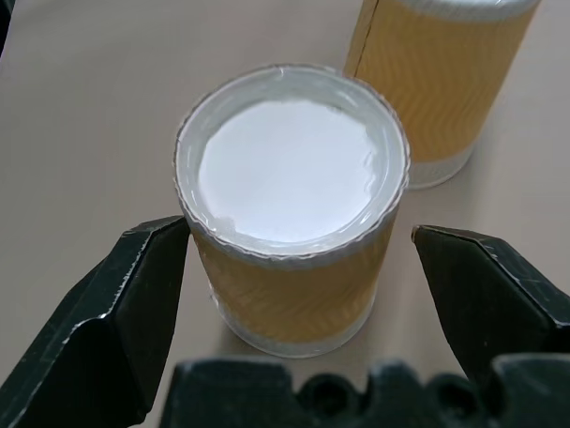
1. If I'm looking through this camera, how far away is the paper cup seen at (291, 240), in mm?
86 mm
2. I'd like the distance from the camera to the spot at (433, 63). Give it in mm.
128 mm
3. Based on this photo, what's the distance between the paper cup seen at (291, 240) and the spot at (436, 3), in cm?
8.9 cm
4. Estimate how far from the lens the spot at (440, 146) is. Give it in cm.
15.9 cm
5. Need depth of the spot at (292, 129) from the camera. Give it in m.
0.103 m
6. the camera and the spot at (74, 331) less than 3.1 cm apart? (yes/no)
No
